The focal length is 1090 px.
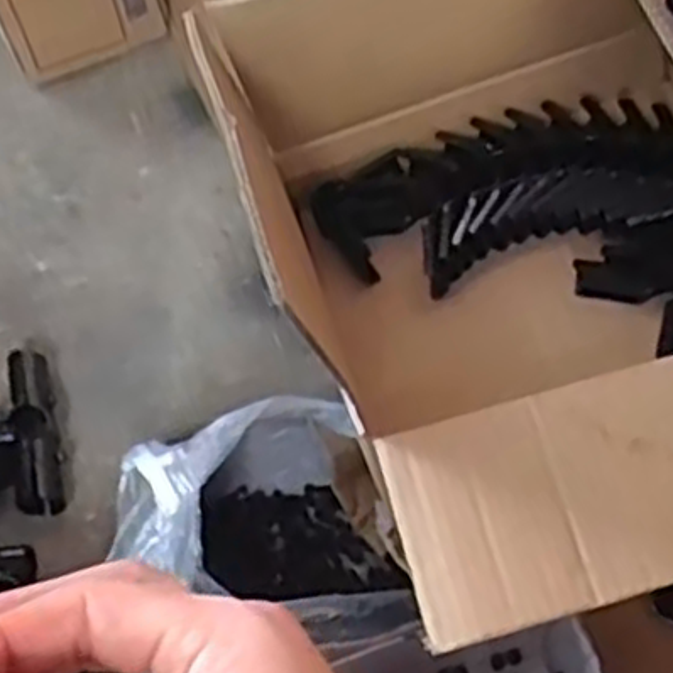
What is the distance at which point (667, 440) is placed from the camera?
0.630m

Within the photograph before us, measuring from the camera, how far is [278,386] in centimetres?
90.6

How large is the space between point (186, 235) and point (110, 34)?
8.79 inches

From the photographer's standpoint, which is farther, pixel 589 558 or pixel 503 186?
pixel 503 186

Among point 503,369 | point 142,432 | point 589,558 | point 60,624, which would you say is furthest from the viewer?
point 142,432

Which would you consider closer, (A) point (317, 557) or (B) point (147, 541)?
(B) point (147, 541)

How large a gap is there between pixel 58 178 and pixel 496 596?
624 millimetres

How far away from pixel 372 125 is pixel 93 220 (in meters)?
0.299

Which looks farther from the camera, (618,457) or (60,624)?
(618,457)

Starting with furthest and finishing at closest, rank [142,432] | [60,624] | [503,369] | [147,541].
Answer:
[142,432]
[503,369]
[147,541]
[60,624]

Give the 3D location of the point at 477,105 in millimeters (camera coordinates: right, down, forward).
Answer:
(111, -176, 868)

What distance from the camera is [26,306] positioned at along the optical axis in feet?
3.155

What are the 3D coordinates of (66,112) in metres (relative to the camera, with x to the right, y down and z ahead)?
(-0.251, -0.206, 1.078)

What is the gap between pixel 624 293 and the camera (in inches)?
30.04

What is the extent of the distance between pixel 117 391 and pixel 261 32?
0.305 metres

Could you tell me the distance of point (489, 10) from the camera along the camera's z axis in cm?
77.3

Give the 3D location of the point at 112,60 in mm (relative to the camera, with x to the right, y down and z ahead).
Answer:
(-213, -262, 1110)

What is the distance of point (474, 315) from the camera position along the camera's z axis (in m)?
0.789

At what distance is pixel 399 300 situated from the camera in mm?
810

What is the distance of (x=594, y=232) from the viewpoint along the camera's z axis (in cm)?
79.6

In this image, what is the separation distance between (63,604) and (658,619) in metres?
0.600

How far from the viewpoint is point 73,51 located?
3.530ft

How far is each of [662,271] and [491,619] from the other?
282mm
